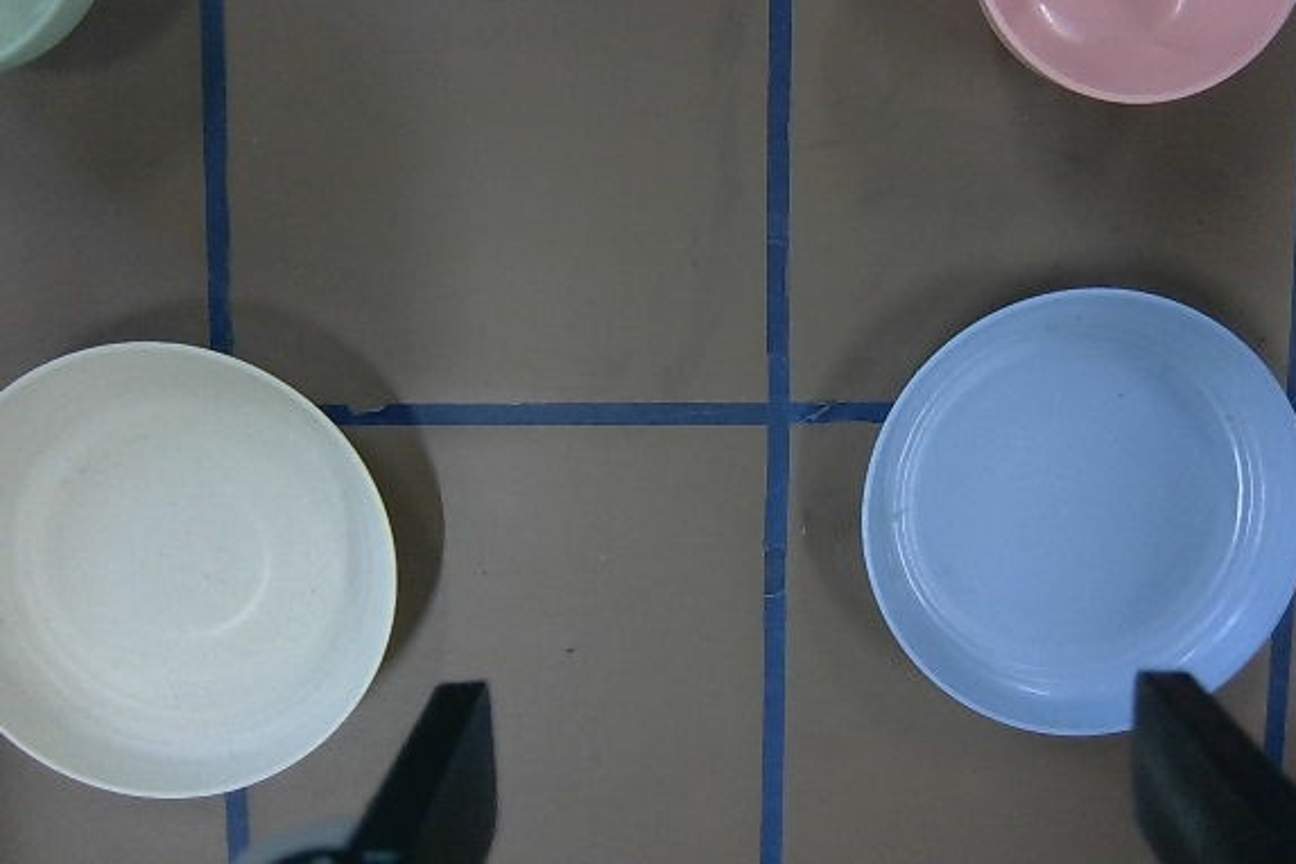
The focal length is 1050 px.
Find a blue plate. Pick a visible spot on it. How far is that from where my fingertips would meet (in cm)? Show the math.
Where the fingertips would meet: at (806, 703), depth ~ 16.0 cm
Blue plate: at (1089, 489), depth ~ 47.6 cm
Ahead = object depth - fingertip depth = 47.6 - 16.0 = 31.6 cm
Right of the fingertips ~ 15.2 cm
Down from the fingertips ~ 1.7 cm
Total distance = sqrt(ahead**2 + right**2 + down**2) = sqrt(31.6**2 + 15.2**2 + 1.7**2) = 35.1 cm
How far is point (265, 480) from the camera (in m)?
0.450
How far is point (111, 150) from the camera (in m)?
0.449
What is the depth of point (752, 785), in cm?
48.6
